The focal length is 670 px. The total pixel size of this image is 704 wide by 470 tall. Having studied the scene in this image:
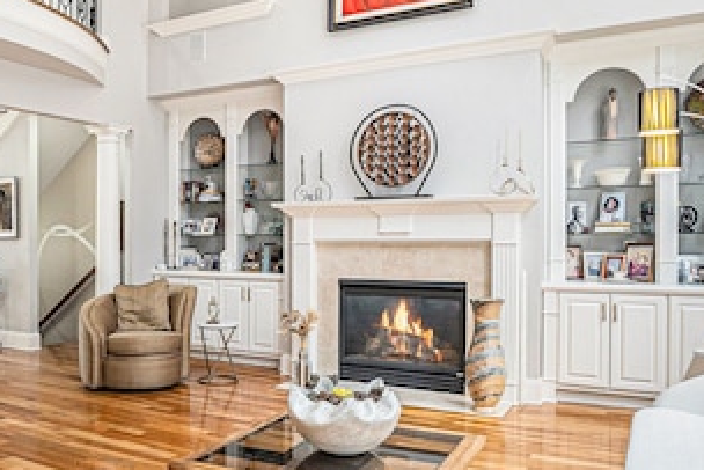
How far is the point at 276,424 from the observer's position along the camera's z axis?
3374 mm

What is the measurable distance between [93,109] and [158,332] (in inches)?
95.2

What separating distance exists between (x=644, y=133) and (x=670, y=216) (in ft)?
3.78

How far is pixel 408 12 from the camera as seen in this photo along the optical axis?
5983 millimetres

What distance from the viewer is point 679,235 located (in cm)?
567

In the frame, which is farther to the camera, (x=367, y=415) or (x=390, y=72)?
(x=390, y=72)

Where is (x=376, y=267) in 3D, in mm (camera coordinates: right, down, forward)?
(175, 287, 6031)

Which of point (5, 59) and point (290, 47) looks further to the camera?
point (290, 47)

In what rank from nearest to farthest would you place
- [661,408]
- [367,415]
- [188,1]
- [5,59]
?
[367,415] < [661,408] < [5,59] < [188,1]

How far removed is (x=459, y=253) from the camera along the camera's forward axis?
5.77 metres

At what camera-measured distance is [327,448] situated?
284 cm

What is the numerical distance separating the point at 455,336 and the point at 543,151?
1638 mm

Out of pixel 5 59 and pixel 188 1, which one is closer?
pixel 5 59

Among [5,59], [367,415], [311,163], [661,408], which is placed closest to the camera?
[367,415]

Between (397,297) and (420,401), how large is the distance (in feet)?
2.97

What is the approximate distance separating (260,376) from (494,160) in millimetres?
2879

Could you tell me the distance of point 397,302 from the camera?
19.7ft

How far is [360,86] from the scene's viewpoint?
6184 millimetres

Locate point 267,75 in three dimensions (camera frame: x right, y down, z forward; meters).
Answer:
(-0.86, -1.56, 6.56)

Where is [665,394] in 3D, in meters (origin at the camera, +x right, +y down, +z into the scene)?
(1.51, 0.79, 3.61)

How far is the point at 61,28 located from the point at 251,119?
238 centimetres

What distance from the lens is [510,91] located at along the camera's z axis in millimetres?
5680

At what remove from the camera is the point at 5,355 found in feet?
23.1
